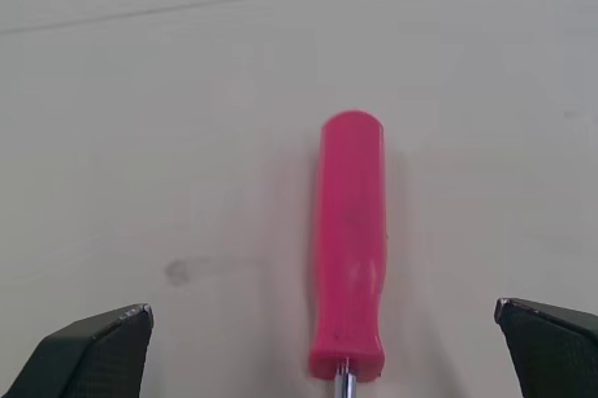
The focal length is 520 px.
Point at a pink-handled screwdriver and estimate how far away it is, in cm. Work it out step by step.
Location: (350, 260)
Opposite edges: (311, 347), (381, 348)
Apparent size = √((381 - 311)² + (348 - 347)²) = 70 px
True size ≈ 1.7 cm
Distance from the camera = focal length × true size / apparent size = 520 × 1.7 / 70 = 12.6 cm
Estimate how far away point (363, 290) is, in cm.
13.1
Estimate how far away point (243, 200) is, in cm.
16.9
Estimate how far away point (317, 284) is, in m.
0.137
